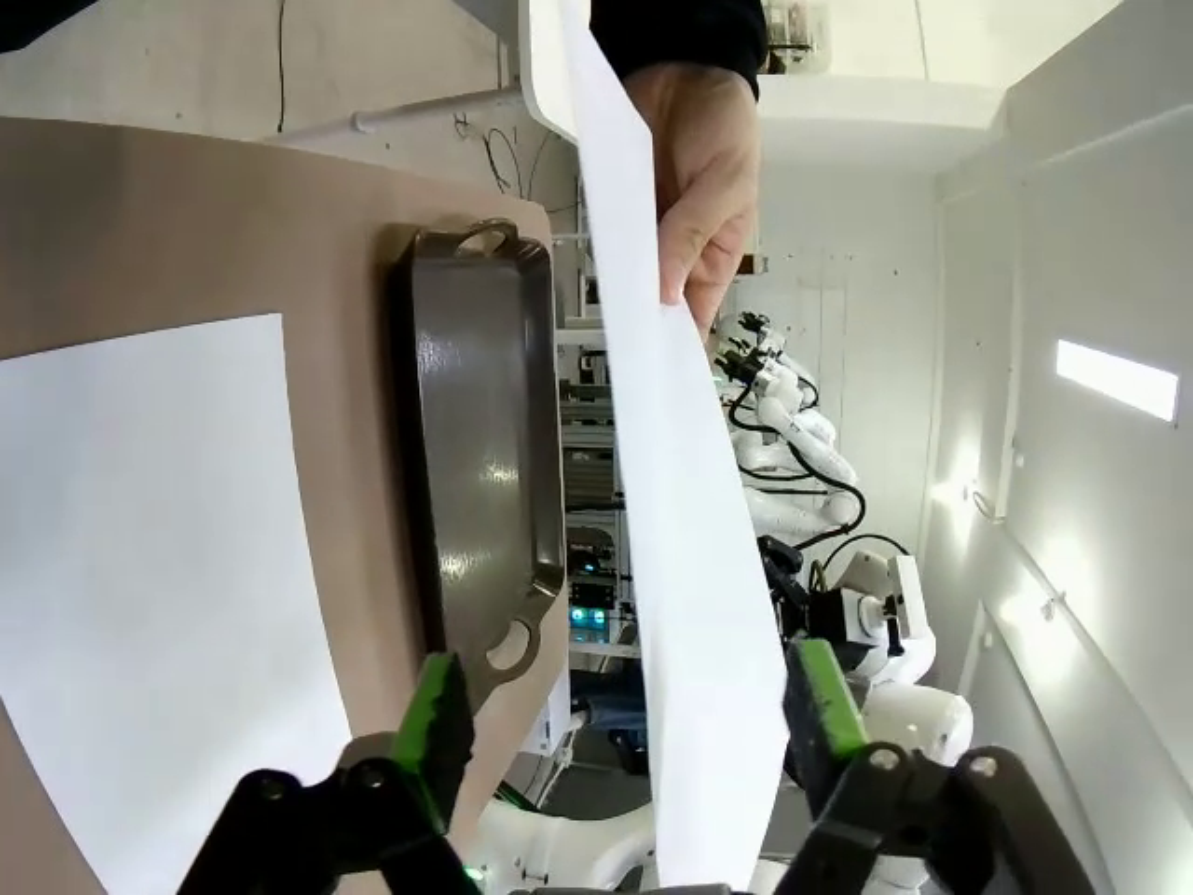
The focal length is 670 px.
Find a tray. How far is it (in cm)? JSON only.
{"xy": [470, 308], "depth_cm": 55.6}
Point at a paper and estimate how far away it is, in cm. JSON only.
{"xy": [168, 672], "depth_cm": 26.0}
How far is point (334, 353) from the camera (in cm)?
38.8
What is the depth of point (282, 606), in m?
0.346
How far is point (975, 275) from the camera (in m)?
3.414
